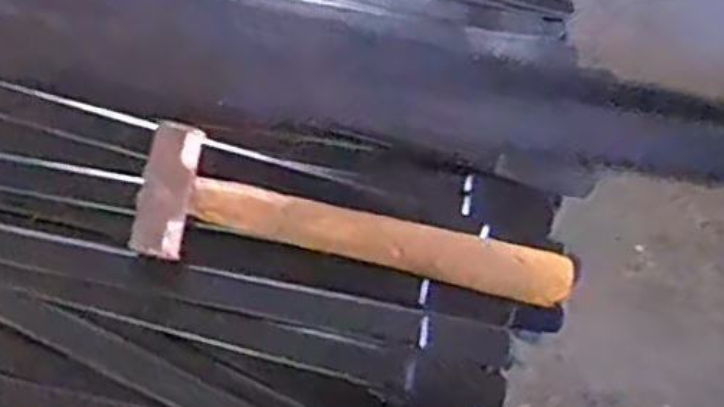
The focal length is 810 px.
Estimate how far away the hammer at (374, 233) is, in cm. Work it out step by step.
Edge pixels: (137, 191), (576, 278)
Real size parallel to the image plane ≈ 33.6 cm
Size in the image = √((576 − 137)² + (278 − 191)²) = 448 px
Depth = focal length × real size / size in the image = 810 × 33.6 / 448 = 60.8 cm
